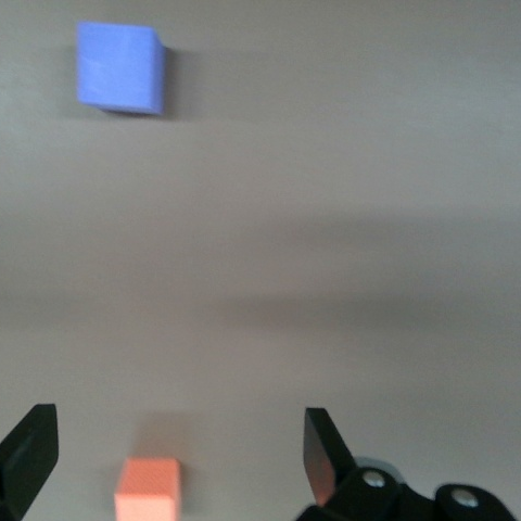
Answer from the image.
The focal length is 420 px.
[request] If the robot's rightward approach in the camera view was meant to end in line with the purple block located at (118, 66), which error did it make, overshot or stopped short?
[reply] overshot
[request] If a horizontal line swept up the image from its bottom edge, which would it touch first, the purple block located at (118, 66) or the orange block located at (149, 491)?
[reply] the orange block
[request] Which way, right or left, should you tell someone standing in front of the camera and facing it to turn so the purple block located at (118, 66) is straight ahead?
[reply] right
